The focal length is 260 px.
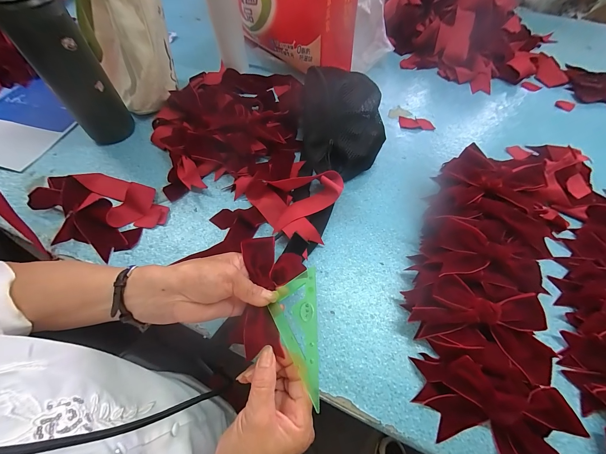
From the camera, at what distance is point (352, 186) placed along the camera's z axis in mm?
442

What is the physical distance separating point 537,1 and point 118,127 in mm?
1333

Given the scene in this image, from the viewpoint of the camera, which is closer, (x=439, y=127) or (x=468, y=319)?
(x=468, y=319)

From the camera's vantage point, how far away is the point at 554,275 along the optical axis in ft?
1.188

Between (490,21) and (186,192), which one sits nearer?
(186,192)

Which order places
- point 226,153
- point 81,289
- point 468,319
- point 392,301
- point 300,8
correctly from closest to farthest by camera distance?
point 81,289, point 468,319, point 392,301, point 226,153, point 300,8

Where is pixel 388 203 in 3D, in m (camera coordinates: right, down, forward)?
(0.139, -0.037, 0.422)

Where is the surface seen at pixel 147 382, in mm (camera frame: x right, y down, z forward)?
(-160, 160, 269)

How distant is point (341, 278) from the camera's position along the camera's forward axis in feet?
1.165

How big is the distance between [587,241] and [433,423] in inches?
13.65

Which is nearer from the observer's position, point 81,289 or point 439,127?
point 81,289

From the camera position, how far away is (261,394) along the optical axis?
0.224 meters

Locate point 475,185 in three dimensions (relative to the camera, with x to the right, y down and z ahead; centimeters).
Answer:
(24.4, -5.9, 37.0)

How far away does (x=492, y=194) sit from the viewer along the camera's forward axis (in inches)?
14.13

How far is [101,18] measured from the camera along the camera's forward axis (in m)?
0.500

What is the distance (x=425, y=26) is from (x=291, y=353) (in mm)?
772

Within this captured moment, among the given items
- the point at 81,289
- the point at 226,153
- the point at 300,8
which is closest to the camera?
the point at 81,289

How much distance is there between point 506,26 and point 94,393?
96.7 centimetres

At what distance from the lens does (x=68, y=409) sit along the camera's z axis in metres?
0.186

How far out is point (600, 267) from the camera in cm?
35.1

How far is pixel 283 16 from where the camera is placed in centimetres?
51.7

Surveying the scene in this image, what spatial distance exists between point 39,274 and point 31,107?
0.511 m

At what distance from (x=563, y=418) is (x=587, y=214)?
0.319 m
